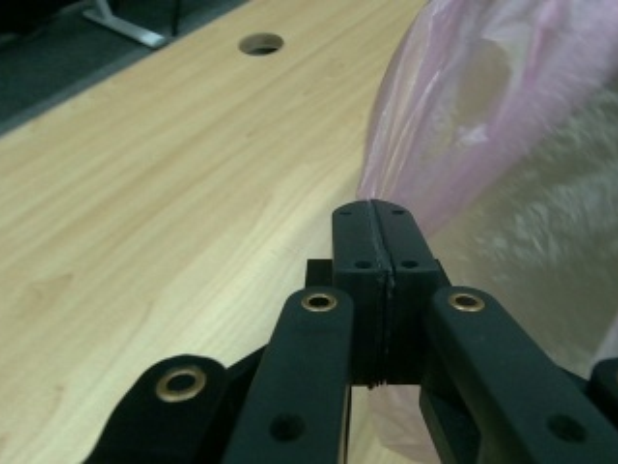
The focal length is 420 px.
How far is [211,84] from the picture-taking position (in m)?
0.421

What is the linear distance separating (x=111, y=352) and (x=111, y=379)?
0.054 feet

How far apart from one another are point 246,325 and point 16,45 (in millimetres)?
2182

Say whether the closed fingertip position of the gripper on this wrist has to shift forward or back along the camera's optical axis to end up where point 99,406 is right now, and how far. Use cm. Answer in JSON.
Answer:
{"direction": "forward", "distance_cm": 12.0}

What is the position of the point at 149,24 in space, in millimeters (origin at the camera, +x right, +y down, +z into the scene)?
(-703, -921, 1894)

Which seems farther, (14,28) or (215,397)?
(14,28)

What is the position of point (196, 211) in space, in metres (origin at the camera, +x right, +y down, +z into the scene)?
(-0.083, -0.015, 0.316)

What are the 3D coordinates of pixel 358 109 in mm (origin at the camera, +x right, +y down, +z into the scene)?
(45, -112, 380)

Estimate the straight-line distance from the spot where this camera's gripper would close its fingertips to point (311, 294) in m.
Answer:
0.039

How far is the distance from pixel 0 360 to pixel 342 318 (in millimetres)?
267

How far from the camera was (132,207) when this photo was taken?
1.058 feet

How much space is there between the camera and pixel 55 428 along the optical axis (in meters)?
0.227

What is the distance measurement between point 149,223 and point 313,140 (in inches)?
5.79

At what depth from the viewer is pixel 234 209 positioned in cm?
31.5

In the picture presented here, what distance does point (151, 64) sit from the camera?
0.449 metres

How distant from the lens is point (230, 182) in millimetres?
332

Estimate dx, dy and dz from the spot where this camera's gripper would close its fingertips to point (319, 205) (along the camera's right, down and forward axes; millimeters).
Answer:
(-8, -27, 199)

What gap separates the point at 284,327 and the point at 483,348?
31 mm

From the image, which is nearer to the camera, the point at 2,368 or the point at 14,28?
the point at 2,368

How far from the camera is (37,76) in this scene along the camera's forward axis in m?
1.700

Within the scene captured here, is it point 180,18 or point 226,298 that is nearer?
point 226,298

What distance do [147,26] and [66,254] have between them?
1914 millimetres

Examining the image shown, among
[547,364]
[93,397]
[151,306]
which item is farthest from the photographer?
[151,306]

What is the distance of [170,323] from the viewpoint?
260mm

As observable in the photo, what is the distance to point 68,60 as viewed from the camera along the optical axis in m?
1.758

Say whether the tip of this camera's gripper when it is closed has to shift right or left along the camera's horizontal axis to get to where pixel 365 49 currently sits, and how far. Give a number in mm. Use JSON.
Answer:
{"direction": "right", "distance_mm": 45}

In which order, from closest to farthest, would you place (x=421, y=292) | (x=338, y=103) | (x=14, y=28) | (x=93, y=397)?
(x=421, y=292)
(x=93, y=397)
(x=338, y=103)
(x=14, y=28)
